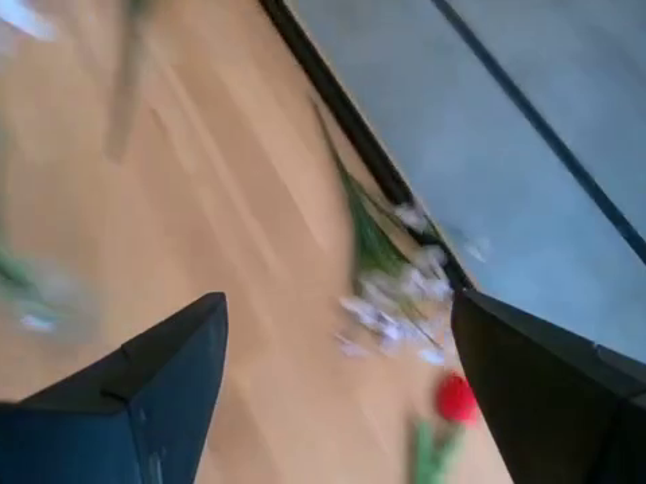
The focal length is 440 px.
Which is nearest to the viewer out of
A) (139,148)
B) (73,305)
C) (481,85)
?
(73,305)

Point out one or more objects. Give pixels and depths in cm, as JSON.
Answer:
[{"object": "red rosebud", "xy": [452, 398], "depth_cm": 44.2}]

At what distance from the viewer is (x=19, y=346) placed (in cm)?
37.6

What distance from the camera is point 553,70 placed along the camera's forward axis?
1.853 meters

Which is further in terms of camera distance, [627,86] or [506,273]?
[627,86]

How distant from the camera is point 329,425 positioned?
1.359ft

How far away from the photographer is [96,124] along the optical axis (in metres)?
0.465

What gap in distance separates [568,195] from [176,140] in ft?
5.176

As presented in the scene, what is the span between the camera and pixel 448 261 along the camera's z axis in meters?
0.490

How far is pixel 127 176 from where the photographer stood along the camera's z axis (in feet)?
1.484

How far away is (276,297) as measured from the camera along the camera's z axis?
44.3cm

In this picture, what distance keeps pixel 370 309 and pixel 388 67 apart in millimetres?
1423

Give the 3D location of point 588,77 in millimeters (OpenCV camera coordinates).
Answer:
(1102, -687, 1885)

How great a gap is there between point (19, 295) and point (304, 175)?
0.312m

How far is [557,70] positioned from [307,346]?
1.909 metres

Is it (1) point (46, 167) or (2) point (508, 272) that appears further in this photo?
(2) point (508, 272)

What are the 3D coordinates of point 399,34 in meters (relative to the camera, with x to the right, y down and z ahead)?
(0.296, -0.820, 1.736)

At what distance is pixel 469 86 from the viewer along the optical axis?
5.649ft
